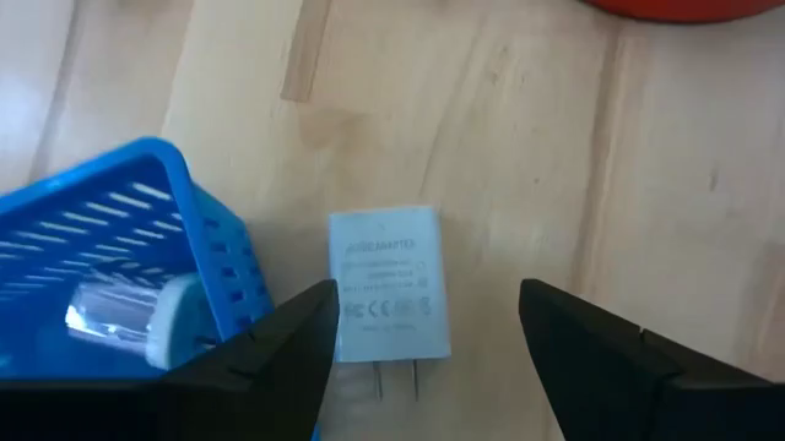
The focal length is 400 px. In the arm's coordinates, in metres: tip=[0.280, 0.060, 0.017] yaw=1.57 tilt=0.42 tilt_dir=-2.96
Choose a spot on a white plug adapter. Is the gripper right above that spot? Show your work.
White plug adapter: at (385, 299)
Going straight down, the gripper lands at: (432, 287)
Gap right in the image ~ -0.015 m
Gap up in the image ~ -0.004 m
Image right, in the arm's axes = (cos(yaw), sin(yaw)) = (cos(1.57), sin(1.57)) = (0.001, 1.000)
Image up, in the arm's axes = (-sin(yaw), cos(yaw)) = (-1.000, 0.001)
Move = gap right * image right + gap up * image up = -0.015 * (0.001, 1.000) + (-0.004) * (-1.000, 0.001) = (0.004, -0.015) m
New position = tip + move = (0.280, 0.060) + (0.004, -0.015) = (0.284, 0.045) m
Distance to move = sqrt(0.004**2 + (-0.015)**2) = 0.016 m
Lined up (within 0.02 m)? 0.016 < 0.02, so yes
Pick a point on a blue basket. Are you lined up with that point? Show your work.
Blue basket: at (123, 276)
Going straight down, the gripper lands at: (432, 287)
Gap right in the image ~ -0.102 m
Gap up in the image ~ 0.003 m
Image right, in the arm's axes = (cos(yaw), sin(yaw)) = (cos(1.57), sin(1.57)) = (0.001, 1.000)
Image up, in the arm's axes = (-sin(yaw), cos(yaw)) = (-1.000, 0.001)
Move = gap right * image right + gap up * image up = -0.102 * (0.001, 1.000) + 0.003 * (-1.000, 0.001) = (-0.003, -0.102) m
New position = tip + move = (0.280, 0.060) + (-0.003, -0.102) = (0.277, -0.042) m
Distance to move = sqrt((-0.003)**2 + (-0.102)**2) = 0.102 m
Lined up (within 0.02 m)? 0.102 >= 0.02, so no
